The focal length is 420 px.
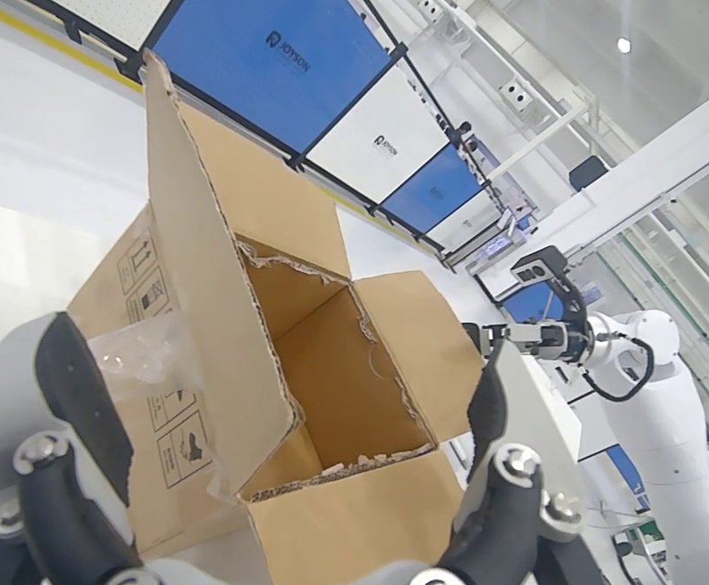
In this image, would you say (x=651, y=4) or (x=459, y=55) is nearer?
(x=651, y=4)

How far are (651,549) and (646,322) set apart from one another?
4253 mm

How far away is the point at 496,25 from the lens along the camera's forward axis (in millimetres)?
6299

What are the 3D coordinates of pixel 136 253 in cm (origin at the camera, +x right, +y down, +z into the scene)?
(-16.9, -3.1, 30.6)

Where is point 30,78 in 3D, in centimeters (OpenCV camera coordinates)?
(-126.3, -85.5, 147.5)

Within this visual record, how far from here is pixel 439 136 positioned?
3759mm

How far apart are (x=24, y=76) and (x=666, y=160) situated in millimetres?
5339

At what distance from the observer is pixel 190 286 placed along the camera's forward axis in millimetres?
232

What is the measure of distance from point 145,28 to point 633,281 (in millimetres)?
6476

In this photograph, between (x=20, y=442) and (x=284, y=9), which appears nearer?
(x=20, y=442)

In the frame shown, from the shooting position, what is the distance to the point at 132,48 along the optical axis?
2.008 metres

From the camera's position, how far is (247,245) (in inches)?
16.36

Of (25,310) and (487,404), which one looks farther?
(25,310)

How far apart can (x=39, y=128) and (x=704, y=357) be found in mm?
7291

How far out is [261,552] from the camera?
0.677ft

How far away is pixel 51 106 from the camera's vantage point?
1487 millimetres

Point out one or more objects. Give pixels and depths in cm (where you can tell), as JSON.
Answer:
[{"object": "crumpled clear plastic bag", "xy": [138, 351]}, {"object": "box", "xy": [330, 385], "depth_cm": 53.9}]

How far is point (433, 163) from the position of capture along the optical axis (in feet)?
13.186
